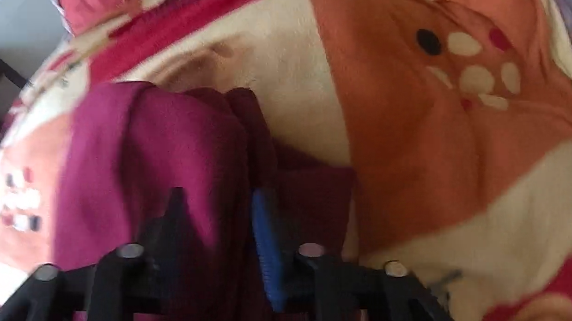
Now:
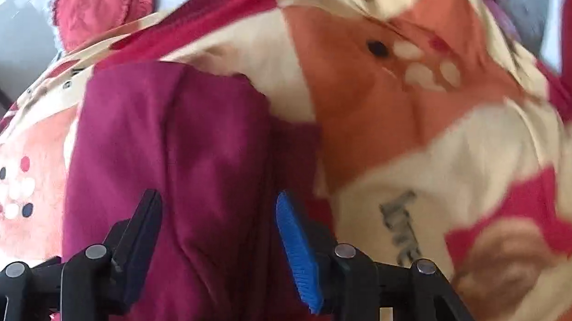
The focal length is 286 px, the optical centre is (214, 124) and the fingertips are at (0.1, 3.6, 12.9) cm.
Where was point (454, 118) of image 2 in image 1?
[523, 165]
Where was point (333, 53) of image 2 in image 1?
[373, 50]
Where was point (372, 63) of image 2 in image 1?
[422, 64]
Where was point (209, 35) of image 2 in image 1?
[215, 24]
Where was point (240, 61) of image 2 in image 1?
[251, 65]
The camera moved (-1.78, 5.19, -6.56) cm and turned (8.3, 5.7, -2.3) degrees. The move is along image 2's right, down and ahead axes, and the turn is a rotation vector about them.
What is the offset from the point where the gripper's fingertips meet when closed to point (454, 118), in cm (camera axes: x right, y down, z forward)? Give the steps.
Match in image 1: (523, 165)
Lens distortion: too large to triangulate
Depth ≈ 17.1 cm
Right of the camera ≈ 19.6 cm
Down from the camera ≈ -0.5 cm
Offset = (right, down, depth) - fingertips = (19.6, -0.5, 17.1) - (0.1, 3.6, 12.9) = (19.5, -4.1, 4.2) cm
Is that point where the fingertips would close? no
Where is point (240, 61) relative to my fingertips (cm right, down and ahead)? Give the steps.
Match in image 1: (251, 65)
Lens distortion: small
Without the rotation = (251, 65) rotated by (-8.3, -5.7, 2.3) degrees = (223, 108)
Shift in y = 108 - 61 = 47 px
Pixels from centre = 108 - 124 = -16 px
Depth = (focal length × move down - pixels from centre × move ahead) / shift = (286 × 5.19 - (-16) × (-6.56)) / 47 = (1484.34 - 104.96) / 47 = 1379.38 / 47 = 29.3 cm
Right of the camera ≈ 2.7 cm
Down from the camera ≈ -6.7 cm
Offset = (right, down, depth) - fingertips = (2.7, -6.7, 29.3) - (0.1, 3.6, 12.9) = (2.6, -10.3, 16.4) cm
Is that point where the fingertips would close? no
